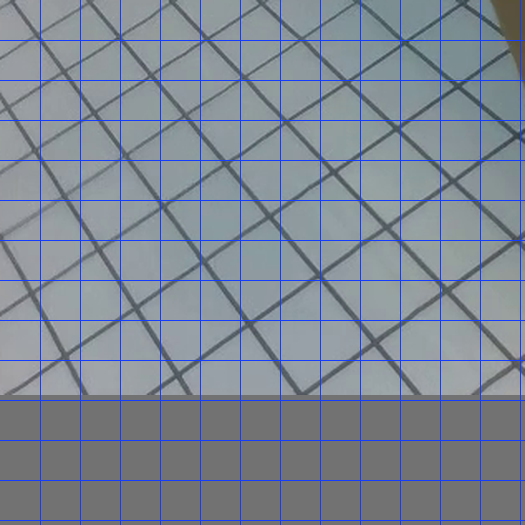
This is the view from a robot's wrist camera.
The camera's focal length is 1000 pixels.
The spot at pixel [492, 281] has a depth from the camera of 17.4in.
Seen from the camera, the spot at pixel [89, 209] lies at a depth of 21.8in.
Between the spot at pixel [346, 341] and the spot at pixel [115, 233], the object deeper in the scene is the spot at pixel [115, 233].
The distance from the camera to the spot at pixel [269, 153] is 21.1in.
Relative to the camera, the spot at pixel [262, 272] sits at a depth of 19.2in.
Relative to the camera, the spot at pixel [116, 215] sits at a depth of 21.5in.
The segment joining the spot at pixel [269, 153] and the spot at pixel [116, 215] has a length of 3.5in.
